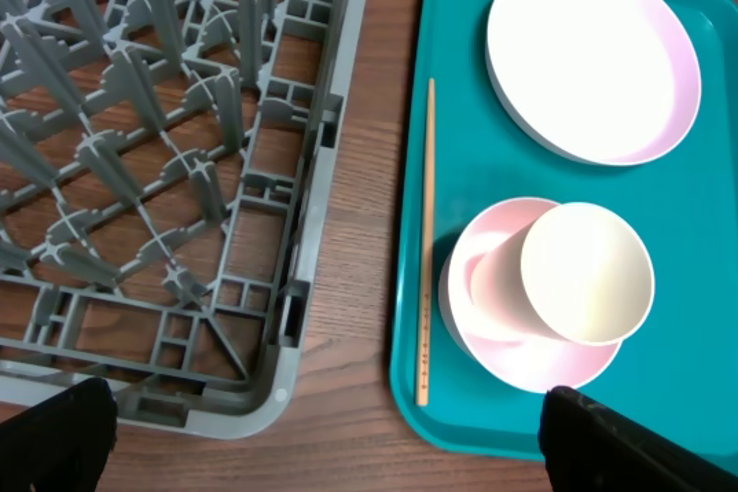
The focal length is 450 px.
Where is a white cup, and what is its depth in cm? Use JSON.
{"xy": [562, 287], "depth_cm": 23.0}
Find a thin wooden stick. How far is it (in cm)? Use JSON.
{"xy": [425, 315], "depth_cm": 30.4}
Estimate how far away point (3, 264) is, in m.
0.242
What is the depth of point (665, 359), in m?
0.329
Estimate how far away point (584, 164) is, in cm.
35.4
